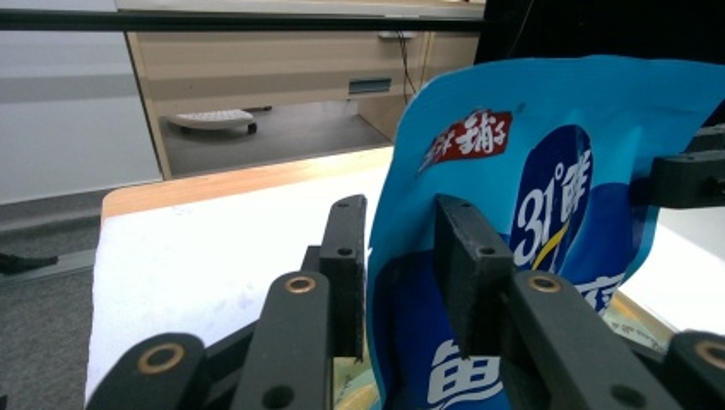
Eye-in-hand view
Prompt: Say the depth of point x=281, y=113. (in metres) Tell me briefly.
Response: 2.24 m from the camera.

Prompt: Compute the depth of point x=47, y=180 in camera coordinates. (in metres) Tell me briefly.
Response: Depth: 1.25 m.

Prompt: Looking at this photo, what's the depth of point x=315, y=122 in metres? Tell me briefly.
Response: Estimated at 2.20 m.

Prompt: From the camera, how far is point x=583, y=33 in metres? Tell me briefly.
Response: Around 1.40 m.

Prompt: What is the true 3D distance from point x=583, y=33 to point x=156, y=253 in metres? Tell me briefly.
Response: Straight line: 1.62 m.

Prompt: Depth order question: does point x=151, y=41 come after point x=156, y=253 going away from the camera? (Y/N)
Response: Y

